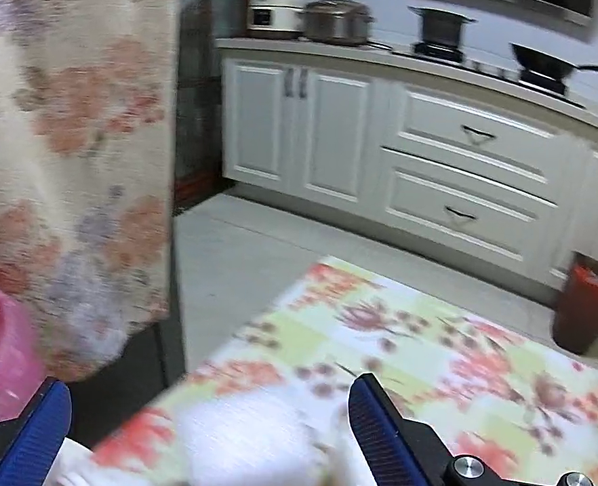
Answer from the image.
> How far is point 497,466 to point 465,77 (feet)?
4.5
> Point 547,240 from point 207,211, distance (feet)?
4.9
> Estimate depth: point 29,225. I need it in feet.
1.2
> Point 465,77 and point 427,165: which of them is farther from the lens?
point 427,165
